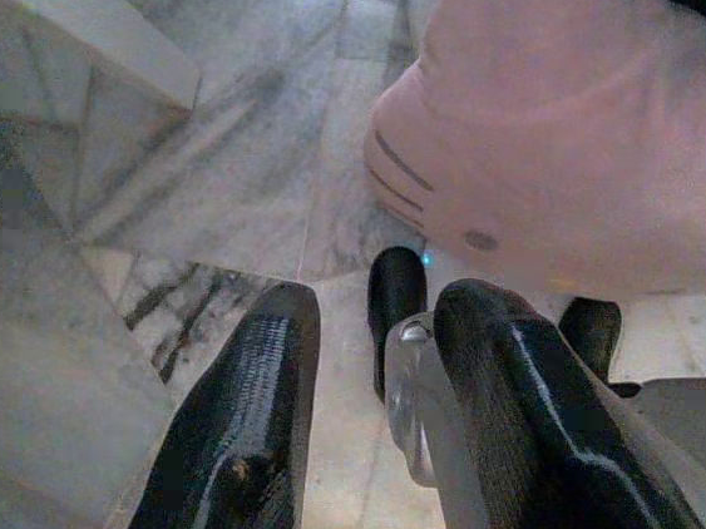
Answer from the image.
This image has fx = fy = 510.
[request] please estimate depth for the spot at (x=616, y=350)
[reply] Roughly 25.0 in.
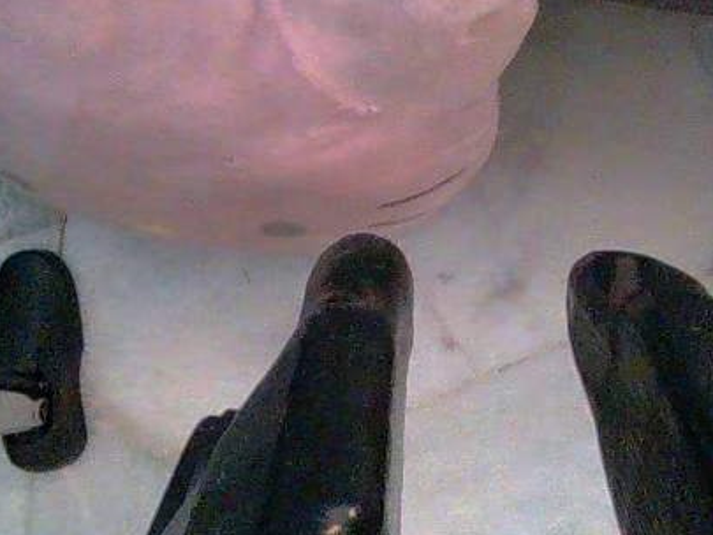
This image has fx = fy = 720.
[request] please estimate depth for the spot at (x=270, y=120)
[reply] Roughly 14.4 in.
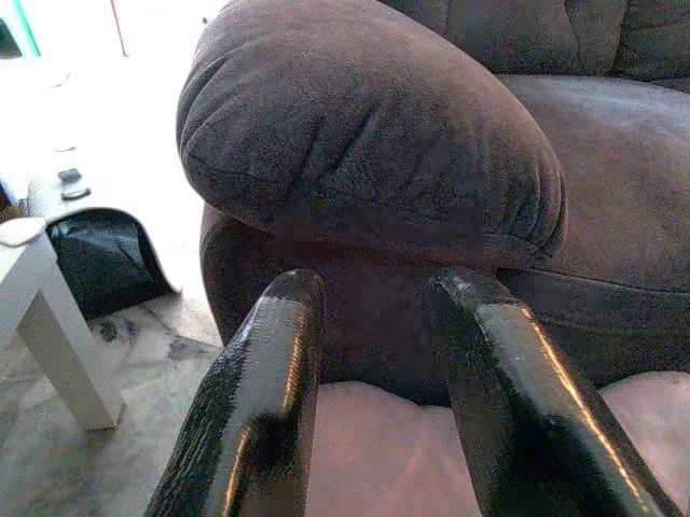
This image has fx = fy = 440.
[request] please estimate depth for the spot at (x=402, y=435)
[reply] Roughly 14.3 in.
